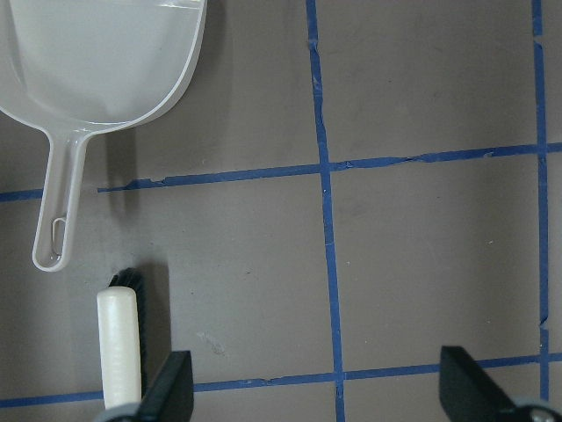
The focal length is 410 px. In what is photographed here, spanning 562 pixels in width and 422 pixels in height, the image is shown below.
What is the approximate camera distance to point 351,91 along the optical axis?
1.439 ft

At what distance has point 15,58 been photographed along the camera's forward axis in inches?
17.06

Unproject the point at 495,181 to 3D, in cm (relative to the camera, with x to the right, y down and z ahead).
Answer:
(23.4, -3.2, 44.8)

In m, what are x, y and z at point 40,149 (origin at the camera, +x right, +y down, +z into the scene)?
(-0.265, -0.067, 0.446)

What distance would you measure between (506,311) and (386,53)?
31.8 centimetres

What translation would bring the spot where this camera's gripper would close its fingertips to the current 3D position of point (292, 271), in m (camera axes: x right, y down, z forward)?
(-0.001, 0.010, 0.299)

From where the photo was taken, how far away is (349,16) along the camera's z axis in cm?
43.0

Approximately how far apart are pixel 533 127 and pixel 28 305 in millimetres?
596

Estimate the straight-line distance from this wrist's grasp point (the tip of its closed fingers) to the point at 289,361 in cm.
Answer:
33.1

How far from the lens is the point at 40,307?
1.521ft

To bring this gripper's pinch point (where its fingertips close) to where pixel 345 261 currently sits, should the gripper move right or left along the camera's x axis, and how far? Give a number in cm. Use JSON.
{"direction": "right", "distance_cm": 5.8}

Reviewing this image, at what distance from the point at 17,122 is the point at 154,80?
0.159 meters

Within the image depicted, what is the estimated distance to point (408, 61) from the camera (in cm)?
43.5

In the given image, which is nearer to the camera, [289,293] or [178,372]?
[178,372]

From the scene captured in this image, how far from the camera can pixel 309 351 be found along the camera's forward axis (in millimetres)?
469

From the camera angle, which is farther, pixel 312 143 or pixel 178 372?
pixel 312 143

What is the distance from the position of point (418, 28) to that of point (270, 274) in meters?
0.309

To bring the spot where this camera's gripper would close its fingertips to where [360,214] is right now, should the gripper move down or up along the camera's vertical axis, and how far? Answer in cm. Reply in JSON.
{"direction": "up", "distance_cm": 5.3}

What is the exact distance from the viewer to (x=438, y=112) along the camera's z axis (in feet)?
1.446

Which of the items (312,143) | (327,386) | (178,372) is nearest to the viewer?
(178,372)

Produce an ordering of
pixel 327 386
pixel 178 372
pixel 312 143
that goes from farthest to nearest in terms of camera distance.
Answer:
1. pixel 327 386
2. pixel 312 143
3. pixel 178 372

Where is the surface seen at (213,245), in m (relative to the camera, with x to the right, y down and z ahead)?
(-0.077, 0.039, 0.456)

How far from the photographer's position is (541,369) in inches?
18.55

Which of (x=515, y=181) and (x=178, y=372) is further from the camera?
(x=515, y=181)

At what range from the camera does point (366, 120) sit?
0.442 metres

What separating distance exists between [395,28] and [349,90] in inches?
3.15

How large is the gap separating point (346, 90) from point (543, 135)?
0.723ft
